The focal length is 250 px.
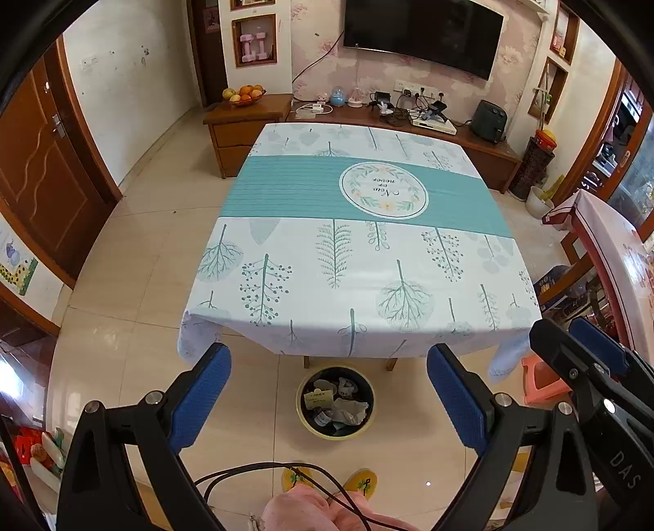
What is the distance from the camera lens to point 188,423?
67 mm

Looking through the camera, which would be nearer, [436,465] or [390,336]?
[390,336]

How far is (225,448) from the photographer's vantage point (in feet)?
2.457

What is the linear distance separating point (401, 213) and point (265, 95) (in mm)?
1474

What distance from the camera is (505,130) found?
4.762ft

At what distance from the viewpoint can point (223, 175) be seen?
59.93 inches

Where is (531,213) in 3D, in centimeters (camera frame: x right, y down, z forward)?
(172.8, -53.2, 153.4)

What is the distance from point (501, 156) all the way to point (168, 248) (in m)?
2.302

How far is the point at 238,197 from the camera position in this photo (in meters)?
0.489

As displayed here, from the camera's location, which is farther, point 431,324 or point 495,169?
point 495,169

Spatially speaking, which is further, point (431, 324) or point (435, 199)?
point (435, 199)

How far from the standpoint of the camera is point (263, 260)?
40.8 cm

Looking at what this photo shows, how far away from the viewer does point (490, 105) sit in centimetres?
121.1

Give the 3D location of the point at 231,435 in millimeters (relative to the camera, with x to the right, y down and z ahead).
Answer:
(-366, 615, 779)

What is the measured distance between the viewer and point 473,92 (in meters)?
1.274

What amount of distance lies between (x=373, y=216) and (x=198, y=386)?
0.444 metres

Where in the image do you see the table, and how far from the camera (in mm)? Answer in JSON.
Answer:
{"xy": [286, 245], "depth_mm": 426}

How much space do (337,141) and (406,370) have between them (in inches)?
34.19

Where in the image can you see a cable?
(262, 468)

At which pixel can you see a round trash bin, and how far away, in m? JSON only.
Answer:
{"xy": [305, 419], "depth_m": 0.628}
